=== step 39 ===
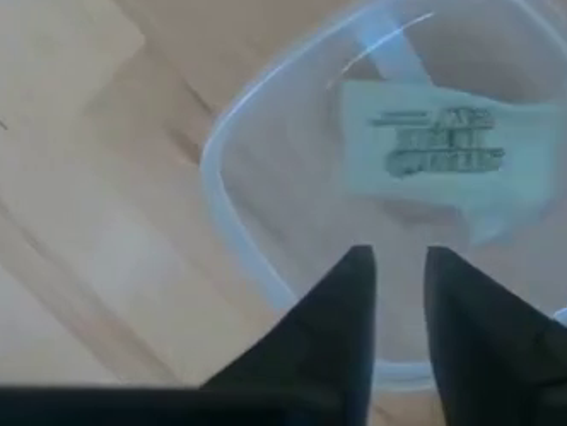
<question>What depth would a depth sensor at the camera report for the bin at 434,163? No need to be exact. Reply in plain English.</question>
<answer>The camera is 163 mm from the bin at 434,163.</answer>
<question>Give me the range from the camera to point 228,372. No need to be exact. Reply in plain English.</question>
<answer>Approximately 62 mm.</answer>
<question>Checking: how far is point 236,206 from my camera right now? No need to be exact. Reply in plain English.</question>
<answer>I'd estimate 191 mm.</answer>
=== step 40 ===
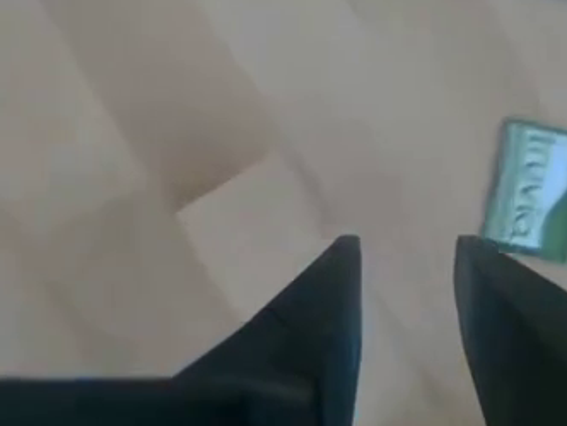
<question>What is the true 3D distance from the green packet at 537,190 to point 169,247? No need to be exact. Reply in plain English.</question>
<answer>I'd say 138 mm.</answer>
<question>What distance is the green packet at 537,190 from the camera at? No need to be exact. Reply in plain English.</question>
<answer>I'd estimate 203 mm.</answer>
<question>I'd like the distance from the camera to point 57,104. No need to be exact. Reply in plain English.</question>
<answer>It's 196 mm away.</answer>
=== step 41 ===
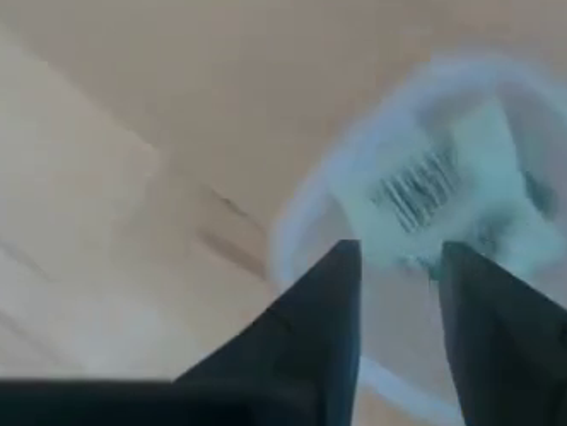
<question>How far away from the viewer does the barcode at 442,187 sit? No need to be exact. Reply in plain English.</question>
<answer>About 166 mm from the camera.</answer>
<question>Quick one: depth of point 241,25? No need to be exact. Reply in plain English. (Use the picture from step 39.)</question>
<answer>Maybe 161 mm.</answer>
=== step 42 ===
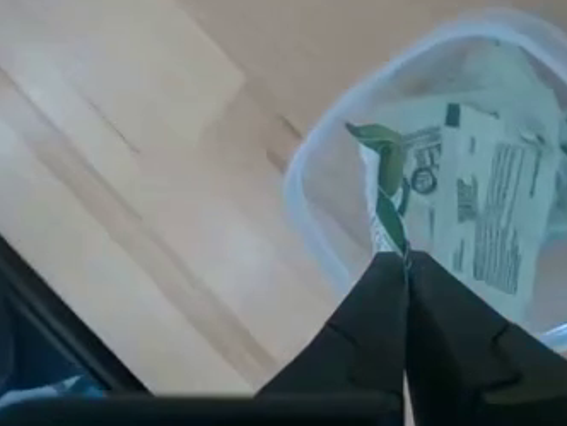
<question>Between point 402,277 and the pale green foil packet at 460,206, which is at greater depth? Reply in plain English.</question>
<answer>It's the pale green foil packet at 460,206.</answer>
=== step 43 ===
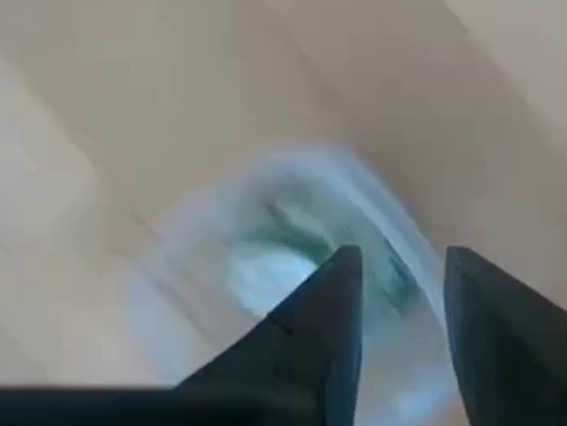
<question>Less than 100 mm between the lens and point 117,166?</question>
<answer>no</answer>
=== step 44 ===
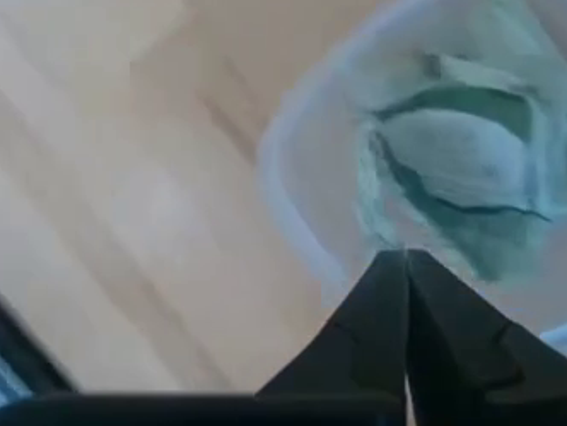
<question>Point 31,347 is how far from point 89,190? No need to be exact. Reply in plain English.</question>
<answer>My estimate is 113 mm.</answer>
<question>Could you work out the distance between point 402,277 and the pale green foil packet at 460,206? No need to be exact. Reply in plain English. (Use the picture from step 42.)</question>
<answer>Just about 65 mm.</answer>
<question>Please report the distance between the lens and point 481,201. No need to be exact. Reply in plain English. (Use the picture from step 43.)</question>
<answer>179 mm.</answer>
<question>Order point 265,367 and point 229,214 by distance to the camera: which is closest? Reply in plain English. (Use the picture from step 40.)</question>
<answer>Point 265,367 is closest.</answer>
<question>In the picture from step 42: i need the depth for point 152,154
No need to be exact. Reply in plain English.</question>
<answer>Around 243 mm.</answer>
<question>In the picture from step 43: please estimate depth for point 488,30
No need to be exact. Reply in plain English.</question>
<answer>163 mm or so.</answer>
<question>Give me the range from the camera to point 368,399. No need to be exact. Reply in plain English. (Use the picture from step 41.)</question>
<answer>The depth is 214 mm.</answer>
